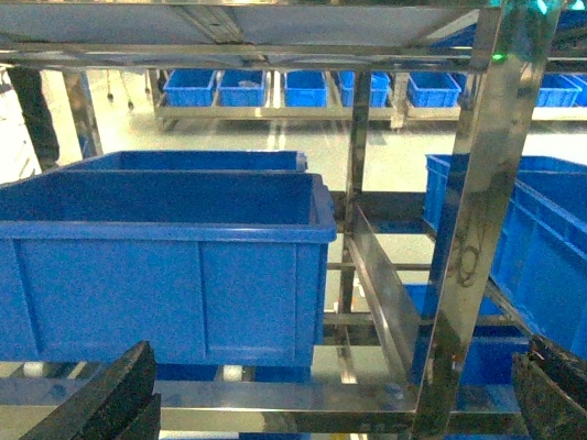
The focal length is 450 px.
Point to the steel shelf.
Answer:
[479,215]

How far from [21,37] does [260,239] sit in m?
0.36

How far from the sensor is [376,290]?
75.3 cm

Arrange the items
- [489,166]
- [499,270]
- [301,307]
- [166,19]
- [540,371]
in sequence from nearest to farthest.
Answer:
[540,371], [489,166], [166,19], [301,307], [499,270]

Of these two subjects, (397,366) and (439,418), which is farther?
(397,366)

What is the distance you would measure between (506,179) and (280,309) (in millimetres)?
261

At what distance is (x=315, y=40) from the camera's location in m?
0.52

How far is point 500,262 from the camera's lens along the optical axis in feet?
2.17

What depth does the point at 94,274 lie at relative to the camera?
46.8cm

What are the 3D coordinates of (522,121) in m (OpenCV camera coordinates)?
(0.158, -0.068, 0.308)

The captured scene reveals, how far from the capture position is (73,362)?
0.52m

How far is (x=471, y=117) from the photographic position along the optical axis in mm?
318

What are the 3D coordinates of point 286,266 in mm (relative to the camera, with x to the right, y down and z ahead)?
(-7, 49, 459)

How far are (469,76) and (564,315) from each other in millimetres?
320

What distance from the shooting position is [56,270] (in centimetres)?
46.8

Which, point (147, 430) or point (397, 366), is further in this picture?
point (397, 366)

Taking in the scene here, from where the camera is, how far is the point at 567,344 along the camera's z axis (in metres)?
0.47

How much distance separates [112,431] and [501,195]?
32.0 cm
